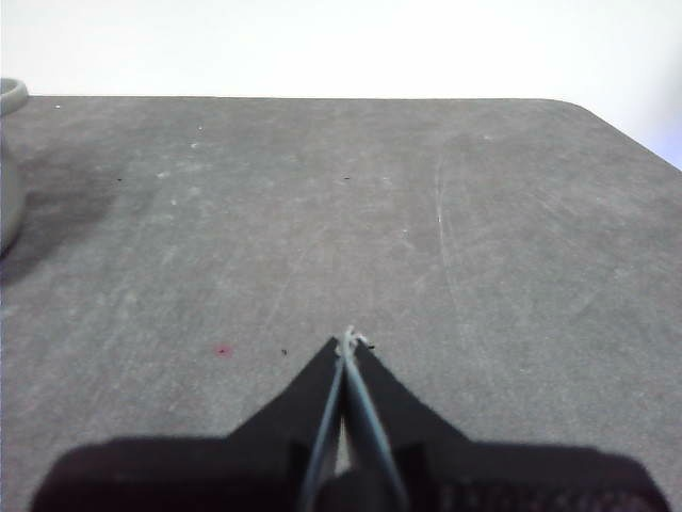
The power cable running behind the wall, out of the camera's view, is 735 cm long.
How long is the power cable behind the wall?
The power cable is 735 cm long.
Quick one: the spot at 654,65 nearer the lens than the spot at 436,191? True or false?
False
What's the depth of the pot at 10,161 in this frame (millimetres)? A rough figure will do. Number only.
355
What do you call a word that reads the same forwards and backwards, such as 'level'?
It is called a palindrome.
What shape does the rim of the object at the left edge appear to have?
The rim appears rounded.
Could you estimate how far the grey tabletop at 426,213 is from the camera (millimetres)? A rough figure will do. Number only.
440
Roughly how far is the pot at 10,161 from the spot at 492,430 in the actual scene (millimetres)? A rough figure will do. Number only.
377
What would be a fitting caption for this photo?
A robot gripper reaches over a mostly bare, scuffed grey tabletop.
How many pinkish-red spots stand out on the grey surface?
One pinkish-red spot stands out on the surface.
